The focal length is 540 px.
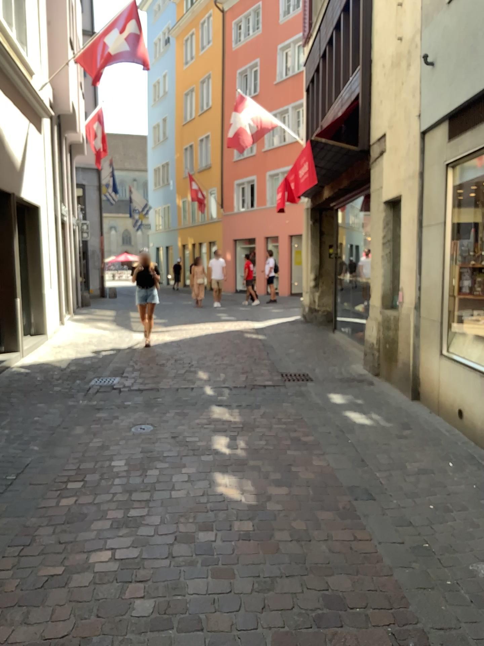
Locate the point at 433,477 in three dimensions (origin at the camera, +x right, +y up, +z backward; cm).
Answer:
(123, -101, -352)

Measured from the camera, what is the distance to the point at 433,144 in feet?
15.6

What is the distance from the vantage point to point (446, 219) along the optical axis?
4.61 metres

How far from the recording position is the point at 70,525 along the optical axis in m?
2.91

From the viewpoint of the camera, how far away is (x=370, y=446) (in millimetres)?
4137

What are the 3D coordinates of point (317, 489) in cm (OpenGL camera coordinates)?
(46, -104, -335)

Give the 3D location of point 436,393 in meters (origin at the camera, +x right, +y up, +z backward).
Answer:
(1.72, -0.65, -4.84)

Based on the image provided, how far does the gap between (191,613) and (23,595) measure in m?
0.74

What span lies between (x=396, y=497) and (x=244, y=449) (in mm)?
1208

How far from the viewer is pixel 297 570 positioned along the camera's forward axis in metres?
2.45

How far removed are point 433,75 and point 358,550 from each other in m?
3.91

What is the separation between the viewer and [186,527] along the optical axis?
2842 mm

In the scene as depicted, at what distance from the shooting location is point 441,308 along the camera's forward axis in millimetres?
4758

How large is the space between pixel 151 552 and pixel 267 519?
660 mm

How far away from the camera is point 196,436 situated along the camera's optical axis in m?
4.35

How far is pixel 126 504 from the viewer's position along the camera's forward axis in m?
3.12

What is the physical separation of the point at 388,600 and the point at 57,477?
2251mm
